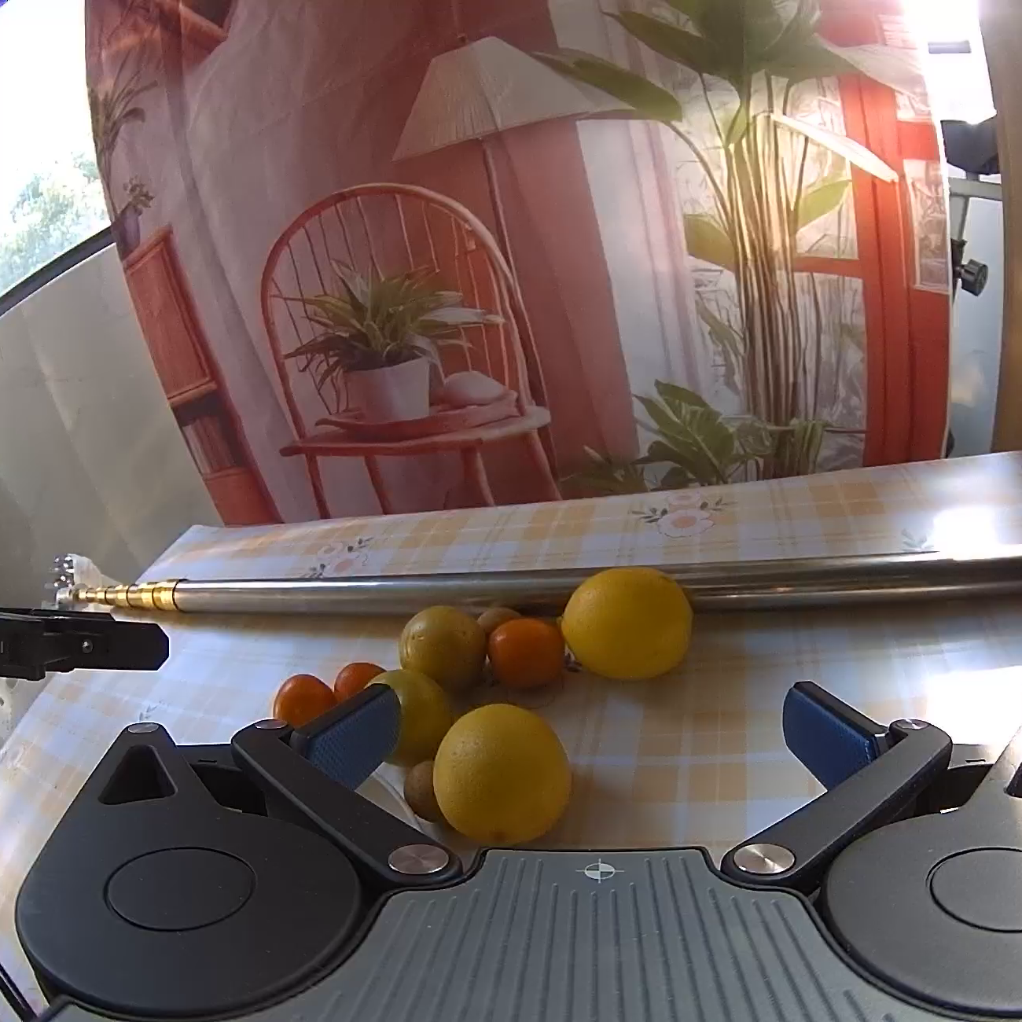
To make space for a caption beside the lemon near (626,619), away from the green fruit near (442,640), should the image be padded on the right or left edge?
right
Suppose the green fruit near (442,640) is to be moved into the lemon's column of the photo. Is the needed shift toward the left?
no
